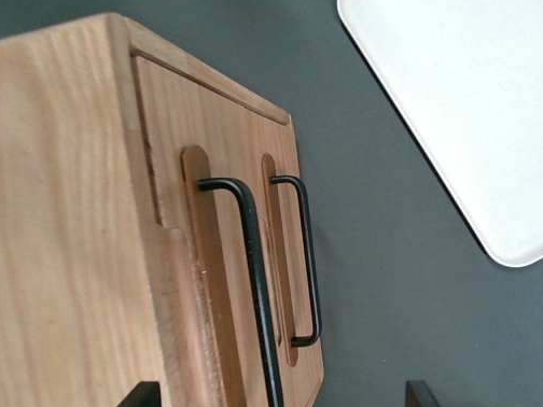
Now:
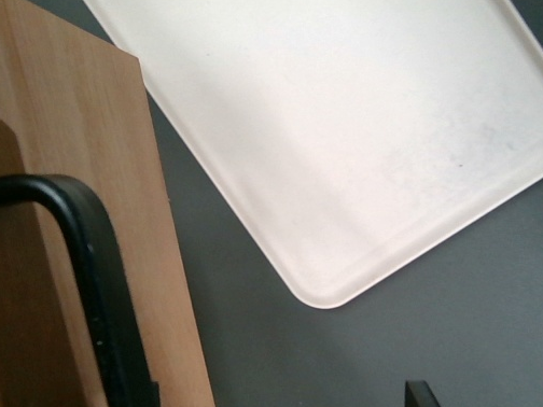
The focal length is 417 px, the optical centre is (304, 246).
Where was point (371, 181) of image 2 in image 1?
out of view
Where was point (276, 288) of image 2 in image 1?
[471, 250]
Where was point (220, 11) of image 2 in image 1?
[452, 33]
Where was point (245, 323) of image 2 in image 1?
[439, 278]
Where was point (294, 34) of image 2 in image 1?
[512, 53]
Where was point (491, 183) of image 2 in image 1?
out of view
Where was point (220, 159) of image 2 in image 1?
[437, 147]
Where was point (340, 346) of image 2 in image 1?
[520, 299]
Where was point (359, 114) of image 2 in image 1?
out of view
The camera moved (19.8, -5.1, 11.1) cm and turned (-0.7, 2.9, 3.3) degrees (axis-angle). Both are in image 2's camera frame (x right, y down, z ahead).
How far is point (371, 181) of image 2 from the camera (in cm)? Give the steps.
Same point in image 1: out of view, so can't triangulate
Depth by eye: about 35.3 cm
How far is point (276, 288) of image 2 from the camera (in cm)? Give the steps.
Same point in image 1: (471, 250)
Lens distortion: small
With the camera's turn undone = (471, 250) rotated by (0.7, -2.9, -3.3) degrees = (447, 236)
Disparity in x = 447 - 276 = 171 px
Pixels from centre = 447 - 304 = 143 px
Depth = (focal length * move right - pixels from centre * move ahead) / disparity = (417 * 19.8 - 143 * 11.1) / 171 = (8256.6 - 1587.3) / 171 = 6669.3 / 171 = 39.0 cm
